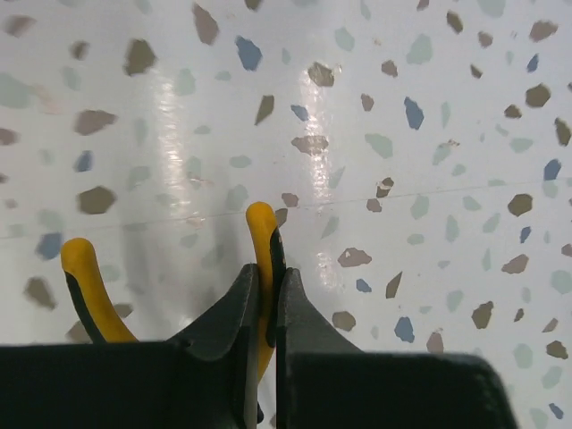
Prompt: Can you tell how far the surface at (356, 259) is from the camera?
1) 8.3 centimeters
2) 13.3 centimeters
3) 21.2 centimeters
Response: 3

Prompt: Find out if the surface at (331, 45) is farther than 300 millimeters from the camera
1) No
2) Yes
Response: 1

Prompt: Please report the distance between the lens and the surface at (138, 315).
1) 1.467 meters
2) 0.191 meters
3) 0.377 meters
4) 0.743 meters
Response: 2

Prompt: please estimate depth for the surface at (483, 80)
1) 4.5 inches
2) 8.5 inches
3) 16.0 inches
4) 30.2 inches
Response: 2

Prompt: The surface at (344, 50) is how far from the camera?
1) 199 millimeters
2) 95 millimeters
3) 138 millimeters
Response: 1

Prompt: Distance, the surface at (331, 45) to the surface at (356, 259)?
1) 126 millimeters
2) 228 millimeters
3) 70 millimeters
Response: 1

